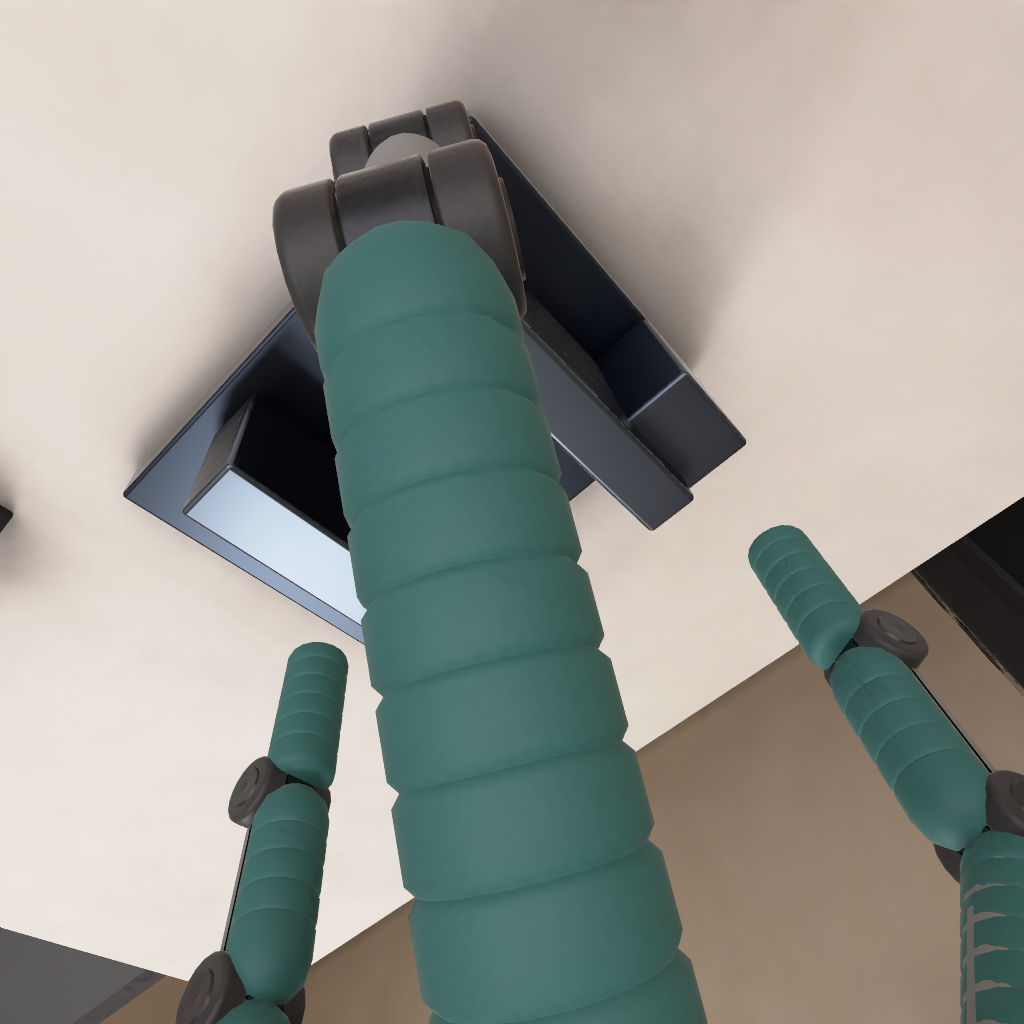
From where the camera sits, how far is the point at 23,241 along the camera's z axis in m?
0.26

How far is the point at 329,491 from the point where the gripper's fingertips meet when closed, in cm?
12.0

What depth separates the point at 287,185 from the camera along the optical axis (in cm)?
26.2

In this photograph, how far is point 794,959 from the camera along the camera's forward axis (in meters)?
1.38

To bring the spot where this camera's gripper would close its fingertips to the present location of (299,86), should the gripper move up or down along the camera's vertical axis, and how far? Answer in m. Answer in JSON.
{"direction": "up", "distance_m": 0.137}

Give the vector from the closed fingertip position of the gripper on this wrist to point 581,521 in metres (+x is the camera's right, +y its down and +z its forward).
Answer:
(0.034, 0.009, 0.185)

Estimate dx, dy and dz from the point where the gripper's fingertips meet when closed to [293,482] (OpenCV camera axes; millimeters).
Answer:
(-77, -6, 83)

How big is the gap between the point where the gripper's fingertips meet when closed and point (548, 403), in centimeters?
6.0

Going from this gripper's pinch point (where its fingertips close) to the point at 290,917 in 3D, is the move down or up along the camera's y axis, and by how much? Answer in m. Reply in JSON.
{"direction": "down", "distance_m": 0.080}

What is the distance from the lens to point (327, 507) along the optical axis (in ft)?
0.87

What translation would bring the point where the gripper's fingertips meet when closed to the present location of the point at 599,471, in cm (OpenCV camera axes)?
(2.9, -0.9, 6.8)

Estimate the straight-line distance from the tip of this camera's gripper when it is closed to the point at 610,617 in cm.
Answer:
23.7

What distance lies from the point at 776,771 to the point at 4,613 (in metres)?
1.59

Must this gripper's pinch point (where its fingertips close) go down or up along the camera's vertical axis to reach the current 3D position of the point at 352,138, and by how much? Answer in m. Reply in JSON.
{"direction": "up", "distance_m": 0.042}

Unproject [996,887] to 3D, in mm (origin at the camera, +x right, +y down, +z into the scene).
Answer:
(73, 57, 112)

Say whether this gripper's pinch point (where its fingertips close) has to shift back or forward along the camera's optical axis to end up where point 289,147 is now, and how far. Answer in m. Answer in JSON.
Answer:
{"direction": "forward", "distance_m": 0.079}

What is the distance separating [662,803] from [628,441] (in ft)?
5.64

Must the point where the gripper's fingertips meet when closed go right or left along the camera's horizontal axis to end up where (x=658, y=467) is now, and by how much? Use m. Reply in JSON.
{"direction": "right", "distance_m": 0.048}

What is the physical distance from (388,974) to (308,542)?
2225mm

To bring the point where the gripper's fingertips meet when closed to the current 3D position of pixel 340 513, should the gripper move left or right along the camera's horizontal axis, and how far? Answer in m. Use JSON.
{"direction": "left", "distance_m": 0.063}
